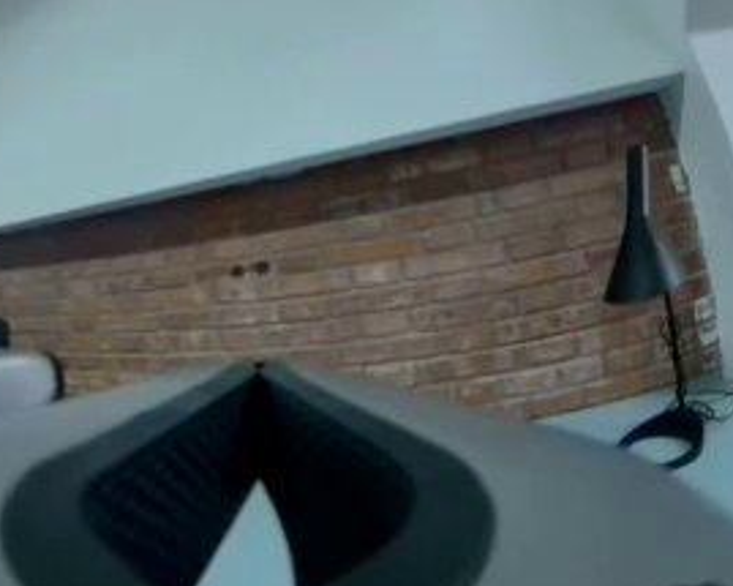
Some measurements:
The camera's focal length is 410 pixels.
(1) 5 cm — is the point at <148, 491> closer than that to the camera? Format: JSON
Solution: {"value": false}
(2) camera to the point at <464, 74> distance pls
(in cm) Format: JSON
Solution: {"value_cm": 78.9}
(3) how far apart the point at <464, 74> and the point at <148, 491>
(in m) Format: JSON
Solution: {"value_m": 0.906}
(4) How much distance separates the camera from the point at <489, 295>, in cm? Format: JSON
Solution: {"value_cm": 94.5}
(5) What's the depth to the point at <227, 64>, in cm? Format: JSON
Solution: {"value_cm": 84.4}
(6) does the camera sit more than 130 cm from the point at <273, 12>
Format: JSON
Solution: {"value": false}
